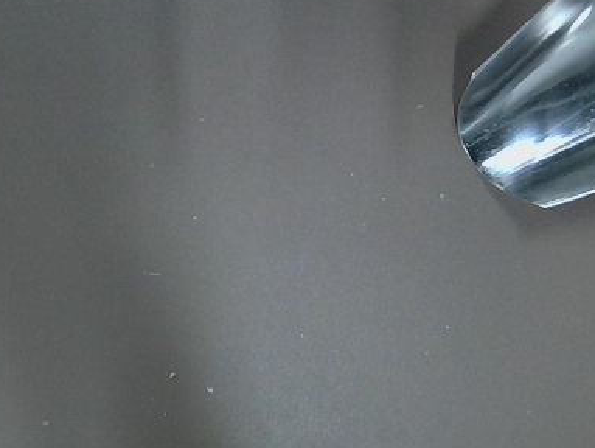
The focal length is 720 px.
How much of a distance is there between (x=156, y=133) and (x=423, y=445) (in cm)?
20.2

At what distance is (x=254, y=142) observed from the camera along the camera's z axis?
33.1cm

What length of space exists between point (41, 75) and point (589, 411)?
31.0 cm

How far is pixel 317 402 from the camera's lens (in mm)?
352

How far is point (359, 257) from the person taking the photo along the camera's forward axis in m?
0.342

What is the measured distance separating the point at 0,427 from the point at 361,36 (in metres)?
0.252

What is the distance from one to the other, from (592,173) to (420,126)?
0.260ft

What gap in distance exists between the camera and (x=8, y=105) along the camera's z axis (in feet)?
1.060

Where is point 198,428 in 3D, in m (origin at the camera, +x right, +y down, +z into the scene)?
(-0.049, 0.101, 0.351)

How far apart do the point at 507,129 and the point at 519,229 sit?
0.052m

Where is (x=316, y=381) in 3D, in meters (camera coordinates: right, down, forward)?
(0.009, 0.078, 0.351)

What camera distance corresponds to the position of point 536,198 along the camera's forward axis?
32.5 cm

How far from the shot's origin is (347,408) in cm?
35.3

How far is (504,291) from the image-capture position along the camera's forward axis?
34.8 centimetres

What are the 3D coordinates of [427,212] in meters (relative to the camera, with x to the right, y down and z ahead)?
(0.062, -0.005, 0.340)

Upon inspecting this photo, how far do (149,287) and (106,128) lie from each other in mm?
76

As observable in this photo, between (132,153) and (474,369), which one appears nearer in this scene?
(132,153)

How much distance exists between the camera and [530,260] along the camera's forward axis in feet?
1.138

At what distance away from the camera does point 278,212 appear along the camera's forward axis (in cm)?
33.7

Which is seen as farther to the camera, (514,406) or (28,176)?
(514,406)

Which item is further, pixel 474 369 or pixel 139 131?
pixel 474 369
